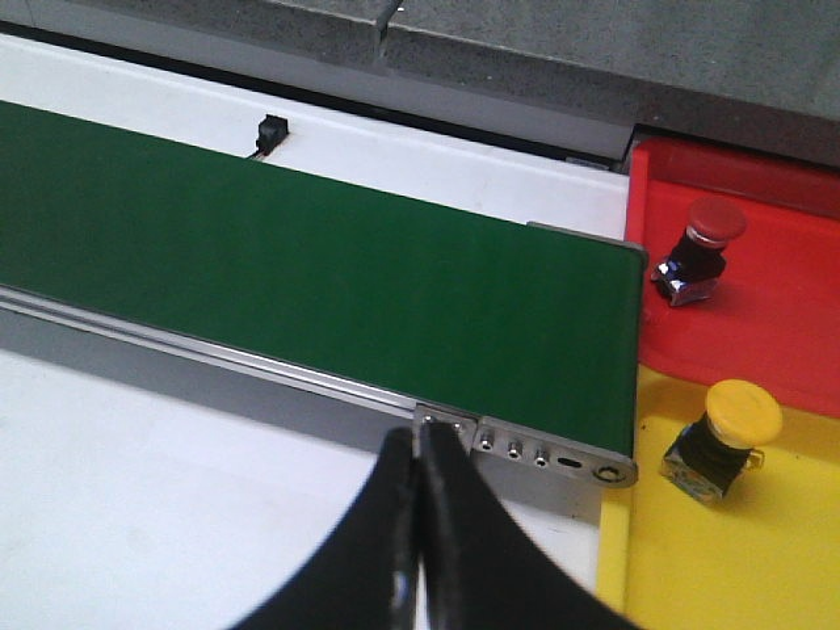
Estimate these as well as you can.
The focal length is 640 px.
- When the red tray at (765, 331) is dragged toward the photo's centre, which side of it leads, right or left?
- Left
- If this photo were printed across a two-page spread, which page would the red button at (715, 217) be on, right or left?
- Right
